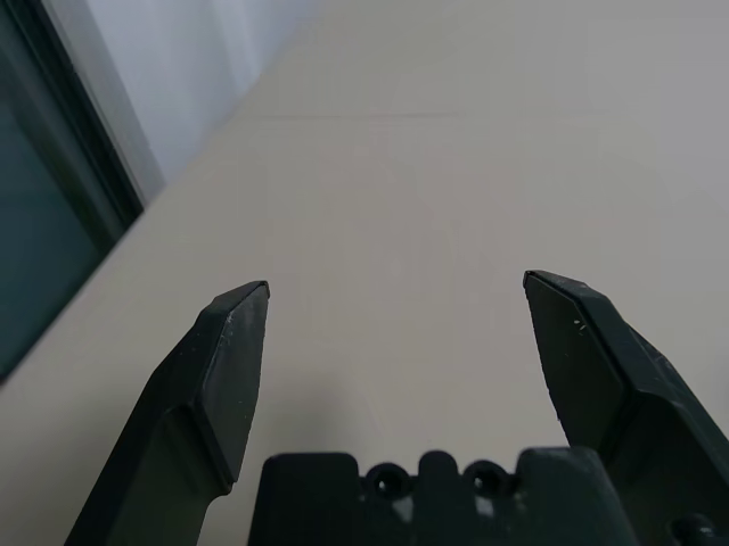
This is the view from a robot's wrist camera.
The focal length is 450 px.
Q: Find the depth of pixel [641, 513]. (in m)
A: 0.073 m
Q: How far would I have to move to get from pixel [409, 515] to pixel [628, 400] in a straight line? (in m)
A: 0.044 m
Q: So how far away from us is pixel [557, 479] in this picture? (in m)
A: 0.059 m
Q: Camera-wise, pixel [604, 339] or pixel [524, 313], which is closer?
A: pixel [604, 339]
